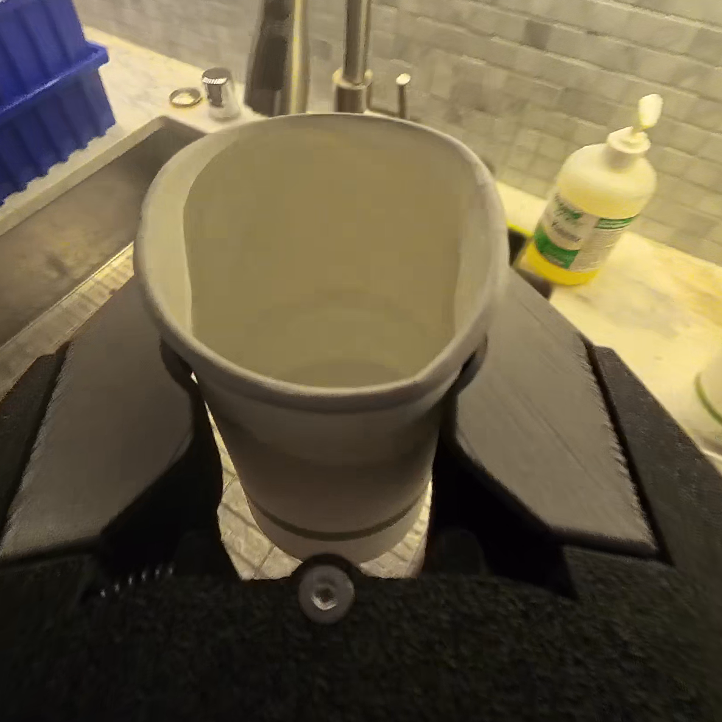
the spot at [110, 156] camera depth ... 23.4 in
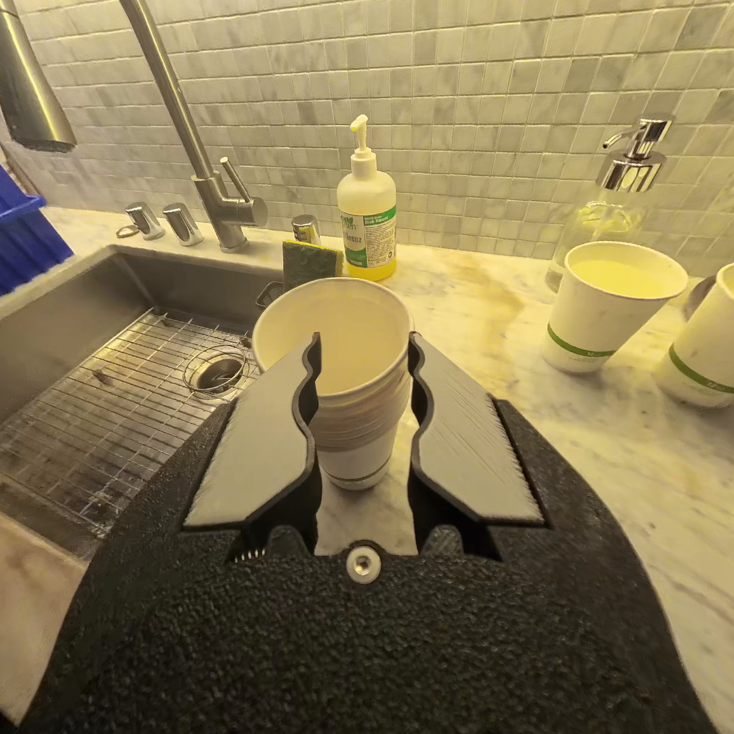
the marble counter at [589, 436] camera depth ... 11.2 in
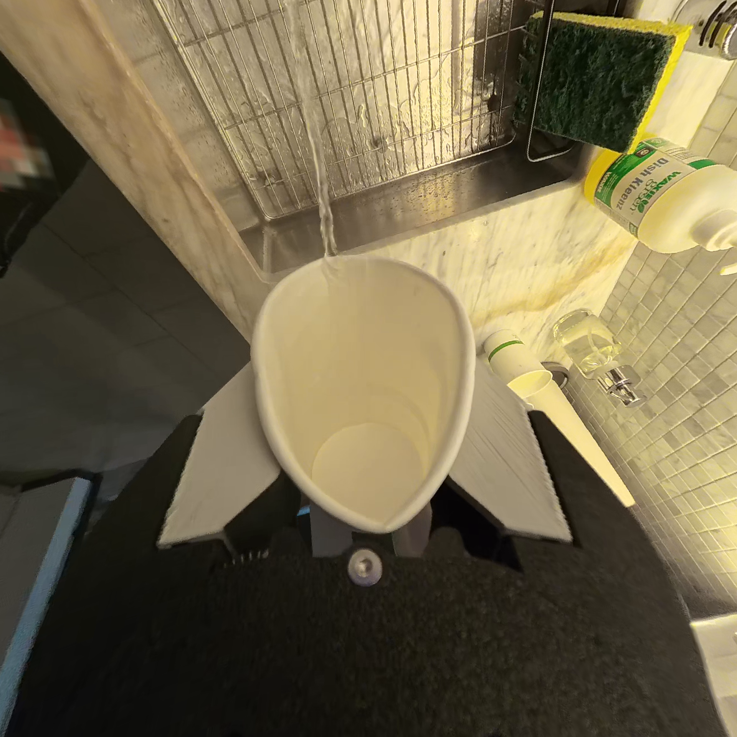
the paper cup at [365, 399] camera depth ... 6.5 in
